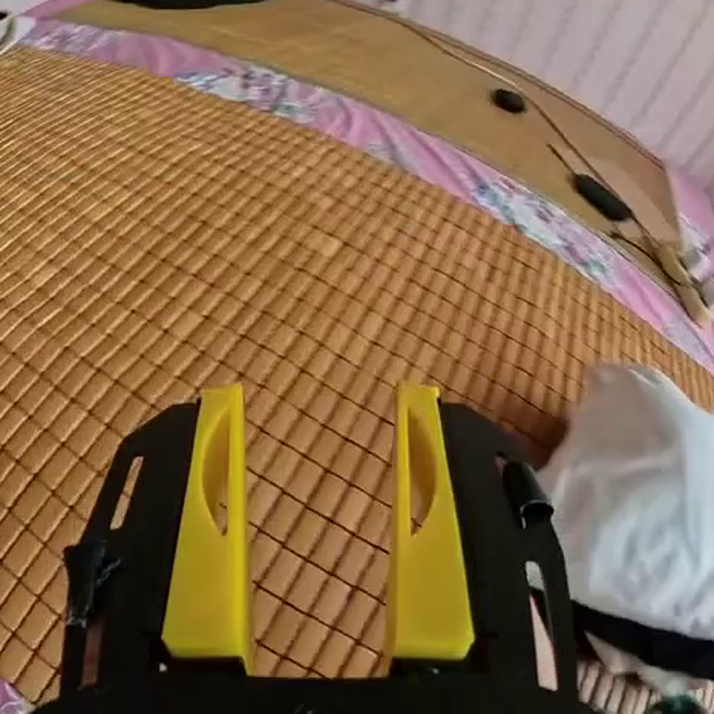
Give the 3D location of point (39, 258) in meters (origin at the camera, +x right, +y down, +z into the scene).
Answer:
(-0.404, -0.133, 0.451)

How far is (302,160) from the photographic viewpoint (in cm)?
68.1

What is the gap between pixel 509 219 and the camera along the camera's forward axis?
2.442 ft

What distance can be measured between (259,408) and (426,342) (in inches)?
8.89

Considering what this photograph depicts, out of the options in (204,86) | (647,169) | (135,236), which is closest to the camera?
(135,236)

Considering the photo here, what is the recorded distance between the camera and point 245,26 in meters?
1.044

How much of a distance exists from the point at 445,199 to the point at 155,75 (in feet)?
2.225

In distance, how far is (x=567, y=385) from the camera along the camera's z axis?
21.97 inches

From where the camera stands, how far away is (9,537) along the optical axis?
28.4 centimetres

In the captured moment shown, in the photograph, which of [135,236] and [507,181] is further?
[507,181]

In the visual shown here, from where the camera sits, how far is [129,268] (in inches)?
18.93

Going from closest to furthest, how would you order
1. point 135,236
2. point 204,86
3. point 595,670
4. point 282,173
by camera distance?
point 595,670 < point 135,236 < point 282,173 < point 204,86

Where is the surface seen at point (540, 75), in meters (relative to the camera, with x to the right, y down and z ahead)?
(0.742, -1.104, 1.430)

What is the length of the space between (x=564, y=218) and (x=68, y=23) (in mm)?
1497

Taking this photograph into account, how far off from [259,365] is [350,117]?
623 millimetres

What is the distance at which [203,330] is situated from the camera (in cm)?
46.0

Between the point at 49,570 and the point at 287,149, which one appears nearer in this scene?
the point at 49,570

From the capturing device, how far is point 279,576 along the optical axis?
0.342 meters

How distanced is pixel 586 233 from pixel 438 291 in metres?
0.449

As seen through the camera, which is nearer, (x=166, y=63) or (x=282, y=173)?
(x=282, y=173)

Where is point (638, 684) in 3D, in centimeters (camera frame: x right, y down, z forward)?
(34.1, 36.8, 35.3)

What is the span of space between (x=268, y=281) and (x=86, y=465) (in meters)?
0.299

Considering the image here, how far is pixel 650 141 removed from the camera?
1.396 metres
